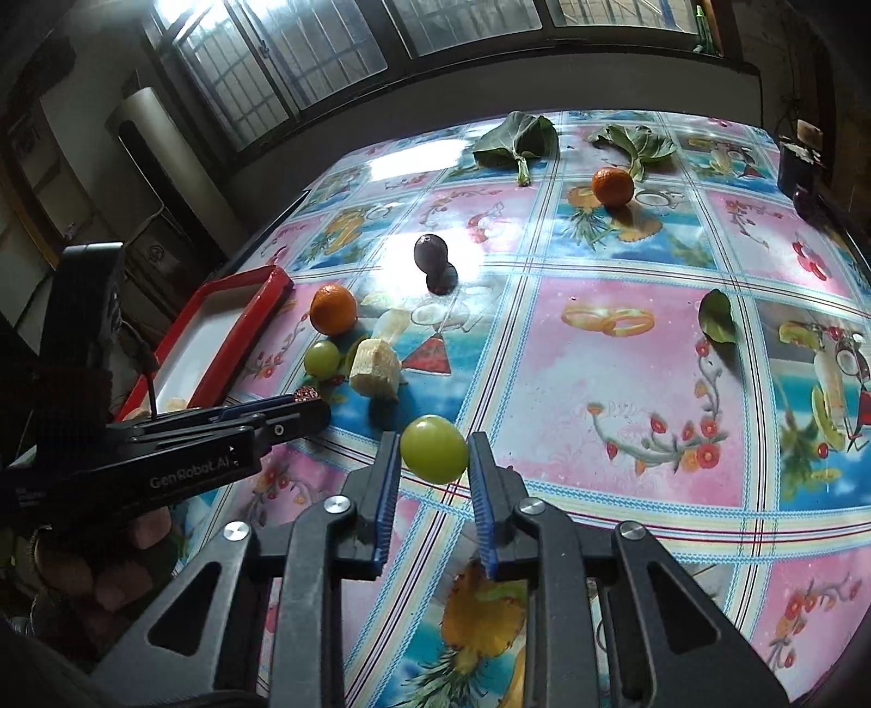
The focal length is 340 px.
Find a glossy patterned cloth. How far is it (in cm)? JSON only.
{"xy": [626, 381], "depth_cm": 14.1}
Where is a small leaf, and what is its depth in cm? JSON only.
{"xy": [718, 316], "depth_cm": 13.2}
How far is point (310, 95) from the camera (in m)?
1.26
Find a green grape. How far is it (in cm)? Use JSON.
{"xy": [434, 447], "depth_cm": 11.1}
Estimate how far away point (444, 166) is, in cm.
38.9
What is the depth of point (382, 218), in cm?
34.2
